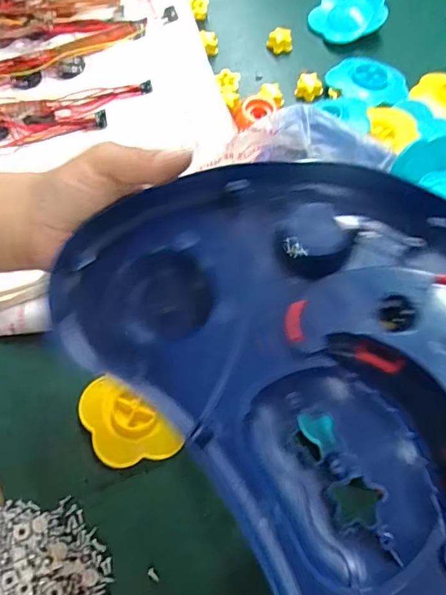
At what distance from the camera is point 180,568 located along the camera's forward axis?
1.085ft

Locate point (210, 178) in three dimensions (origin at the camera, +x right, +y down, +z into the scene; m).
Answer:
(-0.007, -0.066, 0.274)

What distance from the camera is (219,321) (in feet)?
0.856

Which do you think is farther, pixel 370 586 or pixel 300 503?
pixel 300 503

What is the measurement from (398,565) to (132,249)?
0.199 meters

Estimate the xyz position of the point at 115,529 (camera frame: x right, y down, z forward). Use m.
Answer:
(-0.072, 0.156, 0.339)

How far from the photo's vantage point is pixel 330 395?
0.252 metres

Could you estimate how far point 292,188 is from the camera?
0.283 meters

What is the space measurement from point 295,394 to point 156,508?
15.6 centimetres

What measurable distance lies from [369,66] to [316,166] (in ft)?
0.886

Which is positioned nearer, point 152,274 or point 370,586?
point 370,586

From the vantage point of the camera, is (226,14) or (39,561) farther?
(226,14)

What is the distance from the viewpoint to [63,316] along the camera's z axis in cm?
26.1

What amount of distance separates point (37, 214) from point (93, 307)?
0.188 ft

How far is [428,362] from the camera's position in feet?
0.809

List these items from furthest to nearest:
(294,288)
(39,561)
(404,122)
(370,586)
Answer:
(404,122) > (39,561) > (294,288) > (370,586)

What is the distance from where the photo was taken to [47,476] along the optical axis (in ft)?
1.154

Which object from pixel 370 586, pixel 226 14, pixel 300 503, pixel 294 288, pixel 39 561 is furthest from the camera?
pixel 226 14

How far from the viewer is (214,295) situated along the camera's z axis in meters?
0.267

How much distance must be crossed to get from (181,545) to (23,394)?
15.7 centimetres

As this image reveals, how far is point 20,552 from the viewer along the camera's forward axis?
0.327 meters

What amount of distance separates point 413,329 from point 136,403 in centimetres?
20.4

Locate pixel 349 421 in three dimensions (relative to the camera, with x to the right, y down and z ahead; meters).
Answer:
(0.064, 0.062, 0.251)
